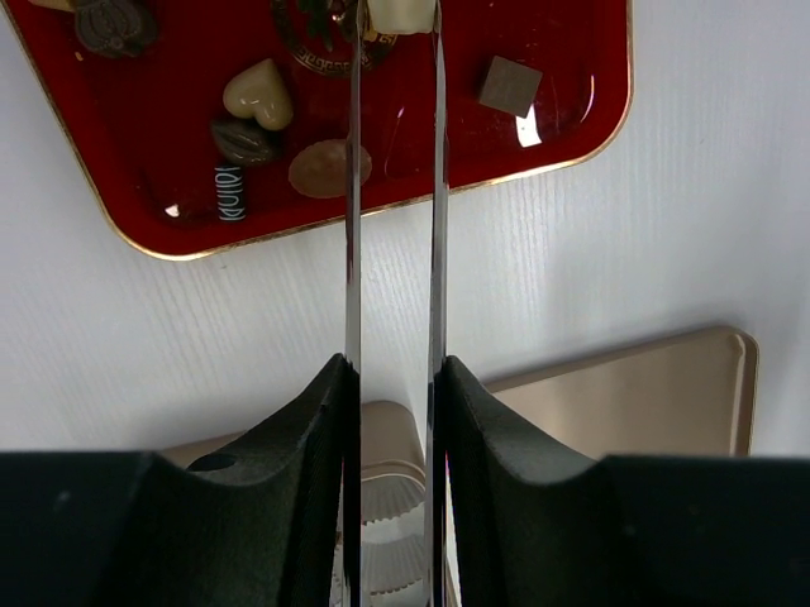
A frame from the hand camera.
Q: In the camera view, is neither 'the gripper is right of the brown square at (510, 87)' nor 'the brown square is left of the gripper' false?
A: no
Q: If someone crossed the cream heart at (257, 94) over to the gripper's opposite side, would it move right or left as seen by the camera?
A: right
Q: With a horizontal ruler's zero at the left edge of the photo, which has the larger reading, the cream heart or the brown square?
A: the brown square
